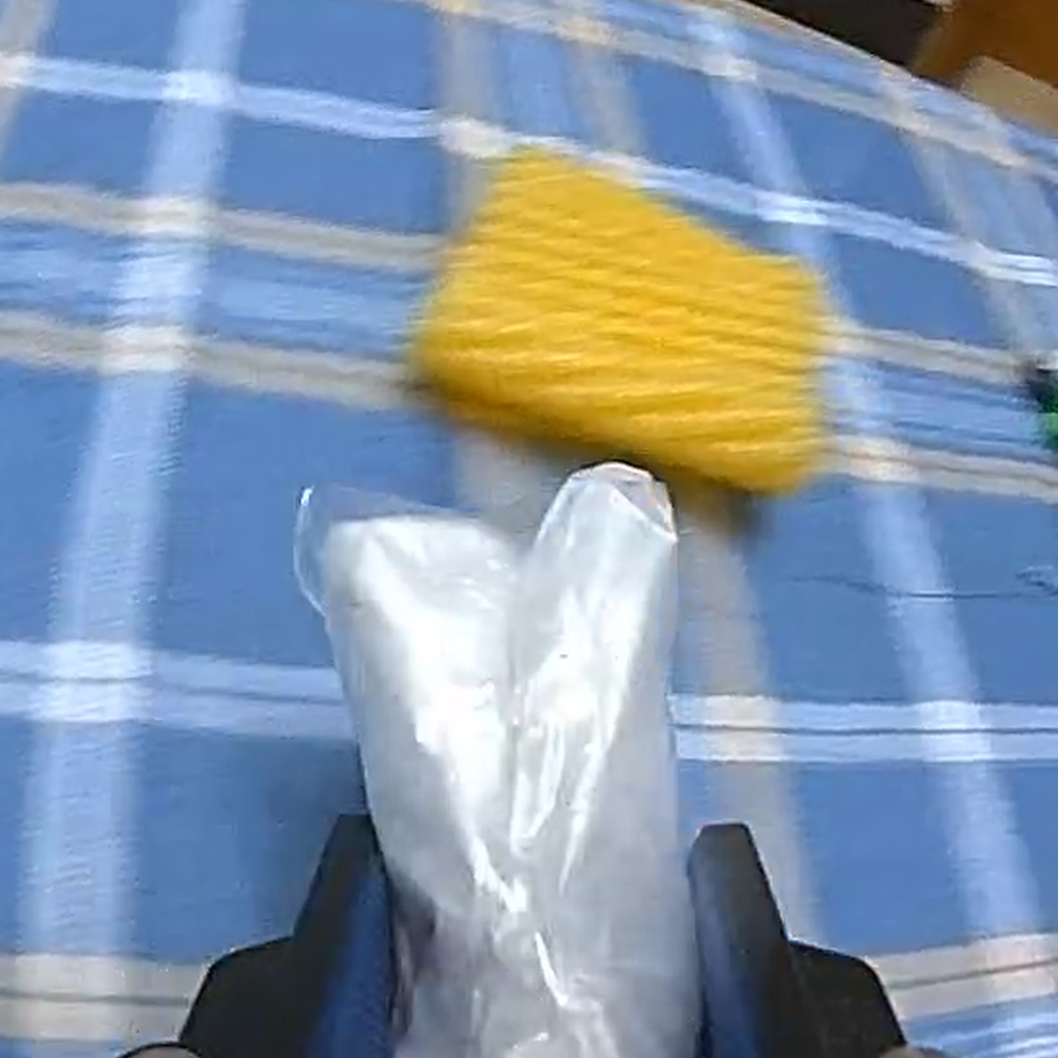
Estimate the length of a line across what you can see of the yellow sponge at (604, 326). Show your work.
Real size ≈ 7.8 cm
Opposite edges: (446, 257), (819, 420)
Size in the image = √((819 - 446)² + (420 - 257)²) = 407 px
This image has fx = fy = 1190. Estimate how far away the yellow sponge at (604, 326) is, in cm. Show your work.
Distance = focal length · real size / size in the image = 1190 · 7.8 / 407 = 22.8 cm
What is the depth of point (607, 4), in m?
0.338
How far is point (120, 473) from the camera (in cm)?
18.7
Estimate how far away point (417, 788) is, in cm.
11.3
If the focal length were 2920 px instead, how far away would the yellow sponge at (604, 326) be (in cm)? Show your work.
Distance = focal length · real size / size in the image = 2920 · 7.8 / 407 = 56.0 cm
